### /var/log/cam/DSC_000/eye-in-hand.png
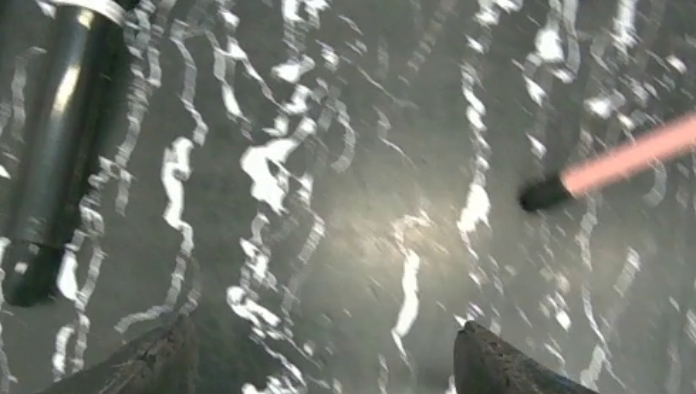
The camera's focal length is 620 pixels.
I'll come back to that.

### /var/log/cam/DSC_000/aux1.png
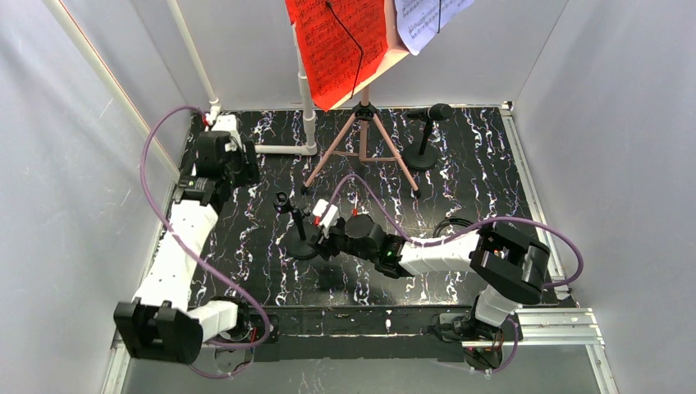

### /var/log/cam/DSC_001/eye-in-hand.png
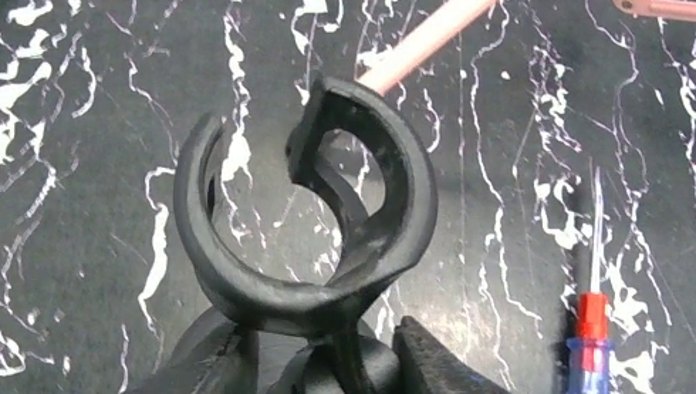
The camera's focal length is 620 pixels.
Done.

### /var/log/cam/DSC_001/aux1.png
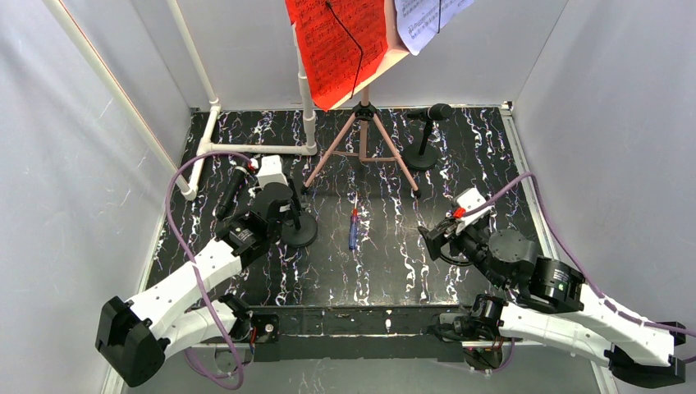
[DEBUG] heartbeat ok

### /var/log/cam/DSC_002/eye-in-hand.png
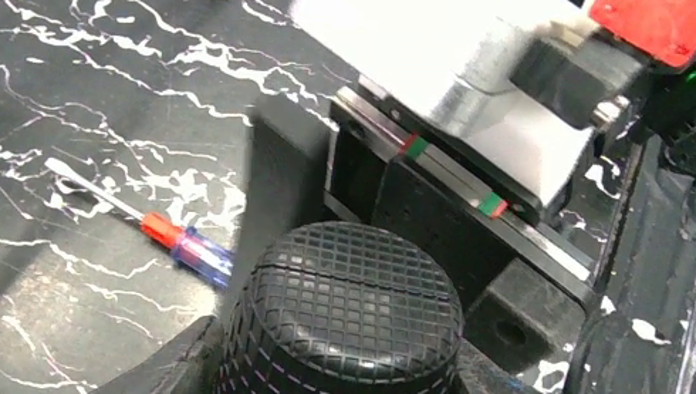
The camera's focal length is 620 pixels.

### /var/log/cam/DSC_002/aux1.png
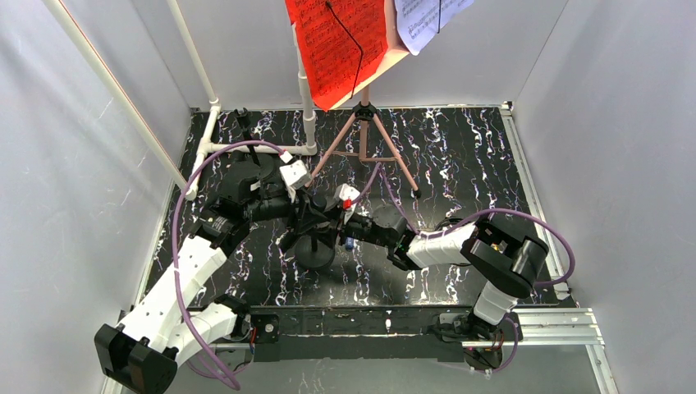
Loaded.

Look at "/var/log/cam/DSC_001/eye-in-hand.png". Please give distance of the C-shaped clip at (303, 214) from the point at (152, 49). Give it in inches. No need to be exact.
5 in
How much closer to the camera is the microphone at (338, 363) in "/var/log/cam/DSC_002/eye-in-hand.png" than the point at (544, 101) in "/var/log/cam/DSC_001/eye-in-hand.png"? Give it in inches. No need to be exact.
11 in
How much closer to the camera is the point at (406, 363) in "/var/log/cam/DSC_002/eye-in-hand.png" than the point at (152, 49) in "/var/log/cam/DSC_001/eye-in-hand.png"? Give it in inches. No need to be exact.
9 in
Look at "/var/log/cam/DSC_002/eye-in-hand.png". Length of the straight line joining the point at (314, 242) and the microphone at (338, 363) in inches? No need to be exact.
1 in
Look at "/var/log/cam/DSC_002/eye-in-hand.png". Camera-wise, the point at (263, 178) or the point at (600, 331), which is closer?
the point at (263, 178)
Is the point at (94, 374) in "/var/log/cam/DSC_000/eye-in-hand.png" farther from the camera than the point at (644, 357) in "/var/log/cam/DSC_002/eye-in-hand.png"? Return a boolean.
false
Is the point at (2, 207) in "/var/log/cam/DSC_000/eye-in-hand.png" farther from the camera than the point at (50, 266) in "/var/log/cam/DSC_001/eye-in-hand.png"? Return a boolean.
true
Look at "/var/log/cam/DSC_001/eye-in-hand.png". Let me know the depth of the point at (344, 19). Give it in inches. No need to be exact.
15 in
